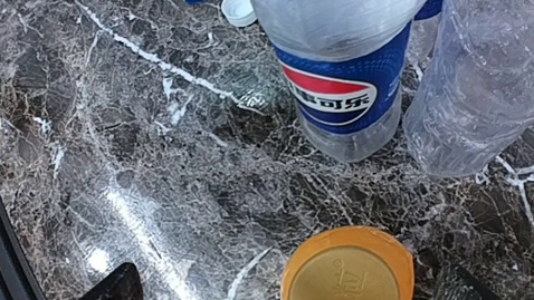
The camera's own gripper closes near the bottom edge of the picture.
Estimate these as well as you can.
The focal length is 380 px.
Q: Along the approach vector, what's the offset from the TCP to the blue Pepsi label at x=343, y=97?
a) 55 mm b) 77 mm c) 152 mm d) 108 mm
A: b)
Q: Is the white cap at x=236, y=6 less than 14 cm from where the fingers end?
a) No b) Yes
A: a)
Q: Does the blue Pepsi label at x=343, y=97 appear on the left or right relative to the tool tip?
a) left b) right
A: b)
